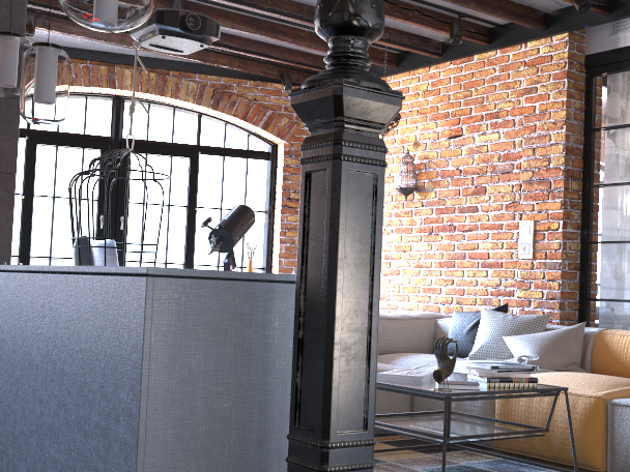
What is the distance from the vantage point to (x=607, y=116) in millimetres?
5950

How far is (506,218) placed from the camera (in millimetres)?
6345

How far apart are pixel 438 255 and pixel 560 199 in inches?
47.1

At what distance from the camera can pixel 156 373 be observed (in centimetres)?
213

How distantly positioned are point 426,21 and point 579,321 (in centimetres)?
225

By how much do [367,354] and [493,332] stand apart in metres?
3.66

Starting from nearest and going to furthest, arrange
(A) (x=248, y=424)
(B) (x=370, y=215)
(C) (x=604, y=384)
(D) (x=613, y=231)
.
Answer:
(B) (x=370, y=215) → (A) (x=248, y=424) → (C) (x=604, y=384) → (D) (x=613, y=231)

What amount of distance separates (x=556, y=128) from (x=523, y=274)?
1004 mm

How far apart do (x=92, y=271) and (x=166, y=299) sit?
1.08ft

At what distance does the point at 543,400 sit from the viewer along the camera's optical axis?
4.52 m

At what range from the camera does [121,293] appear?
223cm

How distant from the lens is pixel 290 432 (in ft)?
6.90

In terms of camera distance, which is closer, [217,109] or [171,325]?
[171,325]

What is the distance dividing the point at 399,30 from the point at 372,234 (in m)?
4.87

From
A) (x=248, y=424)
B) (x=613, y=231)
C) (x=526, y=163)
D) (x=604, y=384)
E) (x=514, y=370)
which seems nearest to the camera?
(x=248, y=424)

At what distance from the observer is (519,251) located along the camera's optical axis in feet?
20.4

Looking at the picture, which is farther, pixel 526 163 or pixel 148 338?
pixel 526 163

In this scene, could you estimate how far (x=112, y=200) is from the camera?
8.08m

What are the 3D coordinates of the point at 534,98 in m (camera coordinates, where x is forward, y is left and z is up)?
(6.22, -1.50, 0.94)

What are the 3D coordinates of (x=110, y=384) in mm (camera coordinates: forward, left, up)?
(2246, 494, -360)

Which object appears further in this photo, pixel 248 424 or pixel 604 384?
pixel 604 384

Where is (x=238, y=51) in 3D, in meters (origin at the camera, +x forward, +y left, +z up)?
(7.12, 0.58, 1.42)

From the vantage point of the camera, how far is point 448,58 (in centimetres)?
688
